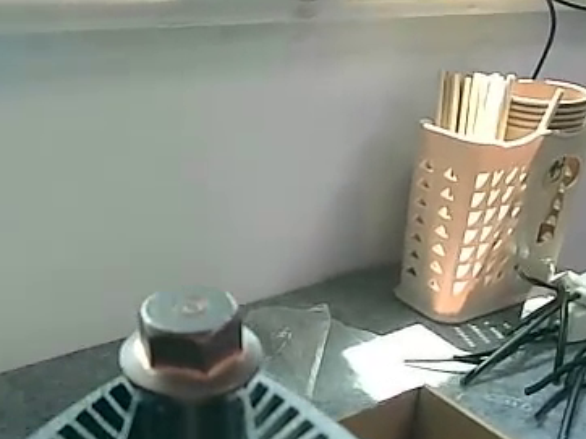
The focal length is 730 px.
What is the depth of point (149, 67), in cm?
50.1
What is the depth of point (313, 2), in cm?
51.5
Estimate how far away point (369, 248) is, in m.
0.698
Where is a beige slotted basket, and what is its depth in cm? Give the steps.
Position in the image: (489, 201)
Edges: (475, 318), (517, 79)
Apparent size = √((517 - 475)² + (318 - 79)²) = 243 px
True size ≈ 20.2 cm
Depth = focal length · true size / apparent size = 730 · 20.2 / 243 = 60.7 cm
